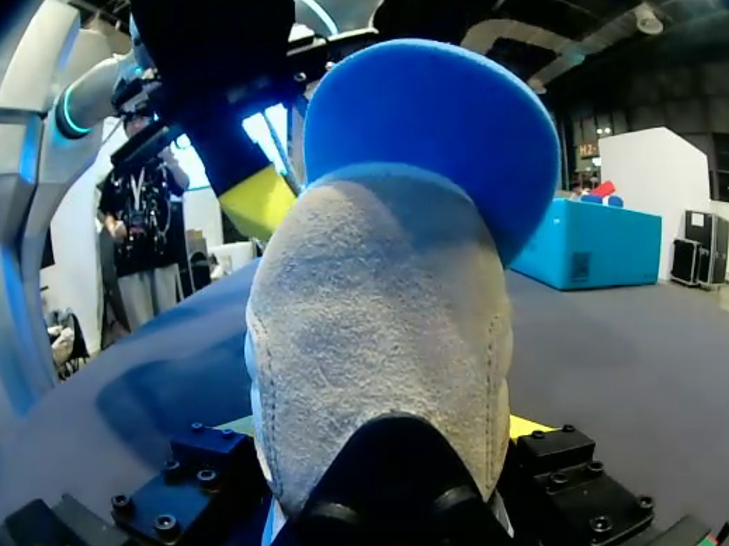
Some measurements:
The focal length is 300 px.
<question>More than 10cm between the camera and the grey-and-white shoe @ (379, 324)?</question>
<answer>No.</answer>
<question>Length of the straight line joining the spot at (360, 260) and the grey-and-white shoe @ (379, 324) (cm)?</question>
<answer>1.6cm.</answer>
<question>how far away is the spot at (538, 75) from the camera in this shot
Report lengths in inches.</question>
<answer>176.3in.</answer>
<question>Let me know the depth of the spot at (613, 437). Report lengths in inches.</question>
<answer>4.0in.</answer>
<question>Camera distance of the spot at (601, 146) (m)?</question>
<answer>3.907m.</answer>
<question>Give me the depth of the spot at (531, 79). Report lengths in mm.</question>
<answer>4691mm.</answer>
